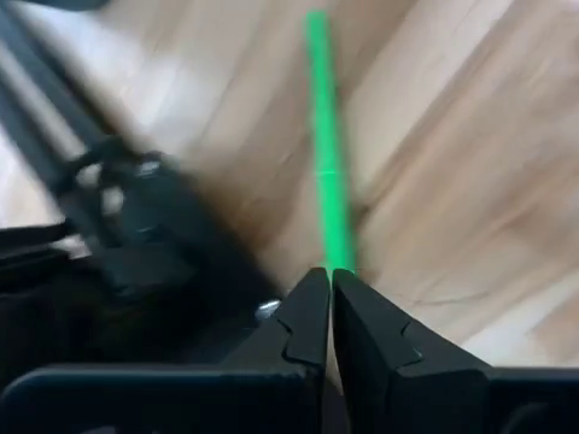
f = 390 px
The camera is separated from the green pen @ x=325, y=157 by 18.8 centimeters.
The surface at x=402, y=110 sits 16.8 centimeters from the camera.
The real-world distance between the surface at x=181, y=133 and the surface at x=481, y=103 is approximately 16.7 centimeters.
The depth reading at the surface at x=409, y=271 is 17.1 centimeters.
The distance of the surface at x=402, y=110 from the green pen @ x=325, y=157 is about 4.1 centimeters.
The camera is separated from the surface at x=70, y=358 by 15.1 centimeters.
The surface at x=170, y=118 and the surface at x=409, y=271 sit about 16.9 centimeters from each other.
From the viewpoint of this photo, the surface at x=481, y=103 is 15.2 centimeters away.
